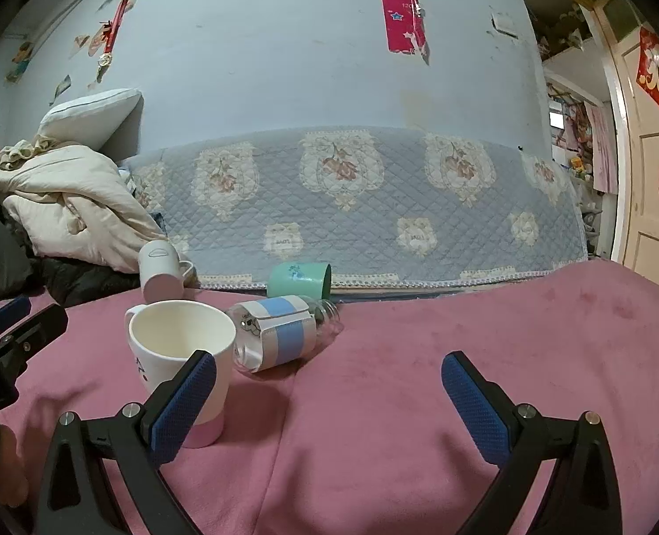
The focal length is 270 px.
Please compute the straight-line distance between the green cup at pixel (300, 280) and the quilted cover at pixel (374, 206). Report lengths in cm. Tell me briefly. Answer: roughly 27.8 cm
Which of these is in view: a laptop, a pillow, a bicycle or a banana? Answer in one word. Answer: Pillow
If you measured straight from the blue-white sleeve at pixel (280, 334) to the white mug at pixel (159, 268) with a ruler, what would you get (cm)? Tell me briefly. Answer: About 25.4 cm.
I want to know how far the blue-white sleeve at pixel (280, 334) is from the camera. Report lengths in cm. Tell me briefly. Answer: 27.2 cm or so.
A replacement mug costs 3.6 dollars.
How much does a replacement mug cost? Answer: 3.6 dollars
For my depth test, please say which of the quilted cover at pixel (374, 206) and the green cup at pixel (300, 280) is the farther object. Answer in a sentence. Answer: The quilted cover is further.
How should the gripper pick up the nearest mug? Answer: Grip it gently around its sides and keep it level as it lifts off the soft cloth.
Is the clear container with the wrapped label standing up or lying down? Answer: It is lying on its side.
